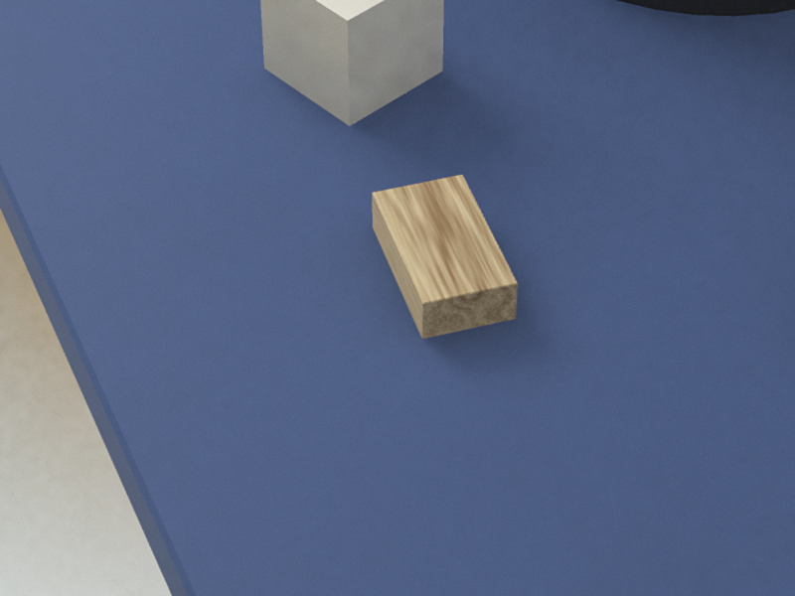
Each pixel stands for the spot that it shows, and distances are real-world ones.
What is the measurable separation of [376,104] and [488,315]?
13.0 cm

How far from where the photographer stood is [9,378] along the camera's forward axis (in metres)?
2.00

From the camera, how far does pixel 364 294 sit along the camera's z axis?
0.77 m

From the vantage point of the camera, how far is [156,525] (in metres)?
0.70

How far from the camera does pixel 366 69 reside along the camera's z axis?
32.75 inches

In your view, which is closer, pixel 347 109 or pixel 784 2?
pixel 347 109

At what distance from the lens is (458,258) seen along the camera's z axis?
76.1 centimetres

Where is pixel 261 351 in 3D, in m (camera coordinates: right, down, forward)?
(-0.048, 0.019, 0.753)

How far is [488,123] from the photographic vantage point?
0.84 metres

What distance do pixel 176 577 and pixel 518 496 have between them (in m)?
0.12

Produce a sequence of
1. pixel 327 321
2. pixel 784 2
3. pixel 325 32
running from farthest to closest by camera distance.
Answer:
pixel 784 2 > pixel 325 32 > pixel 327 321

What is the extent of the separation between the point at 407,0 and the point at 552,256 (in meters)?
0.12

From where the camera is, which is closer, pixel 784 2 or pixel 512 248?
pixel 512 248

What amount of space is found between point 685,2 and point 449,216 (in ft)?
0.59

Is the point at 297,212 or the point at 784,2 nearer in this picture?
the point at 297,212

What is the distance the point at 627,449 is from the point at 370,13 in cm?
20.8

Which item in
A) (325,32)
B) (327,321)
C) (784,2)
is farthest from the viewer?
(784,2)

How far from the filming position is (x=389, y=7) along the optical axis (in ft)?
2.70

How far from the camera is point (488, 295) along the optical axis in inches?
29.59

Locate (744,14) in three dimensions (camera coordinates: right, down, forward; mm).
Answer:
(147, -120, 896)

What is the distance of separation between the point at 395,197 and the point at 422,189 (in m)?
0.01

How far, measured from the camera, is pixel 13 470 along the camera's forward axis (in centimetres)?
191.6

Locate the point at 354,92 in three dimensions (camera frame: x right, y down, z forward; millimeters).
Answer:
(-17, -81, 834)
